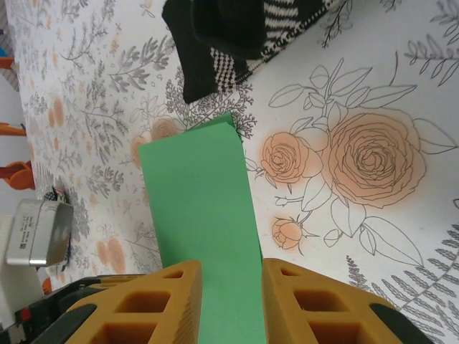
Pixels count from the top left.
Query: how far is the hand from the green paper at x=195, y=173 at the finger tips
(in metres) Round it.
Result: Roughly 0.10 m.
